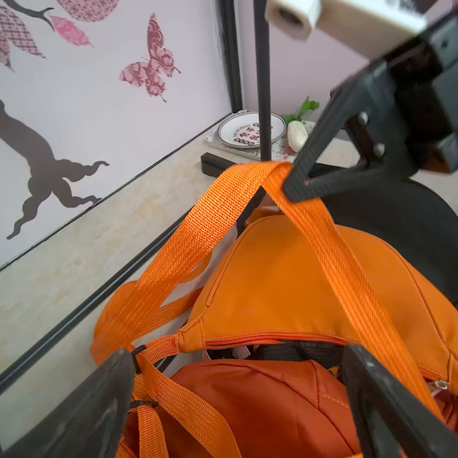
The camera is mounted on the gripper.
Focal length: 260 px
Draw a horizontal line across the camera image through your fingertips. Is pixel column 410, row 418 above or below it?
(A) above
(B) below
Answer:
(B)
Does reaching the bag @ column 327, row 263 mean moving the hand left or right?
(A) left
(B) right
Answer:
(B)
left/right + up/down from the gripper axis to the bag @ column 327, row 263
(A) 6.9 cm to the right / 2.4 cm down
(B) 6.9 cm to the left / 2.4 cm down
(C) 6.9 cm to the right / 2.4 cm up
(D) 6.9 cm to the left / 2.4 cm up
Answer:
(A)
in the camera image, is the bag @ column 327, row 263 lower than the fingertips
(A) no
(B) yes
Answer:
(A)
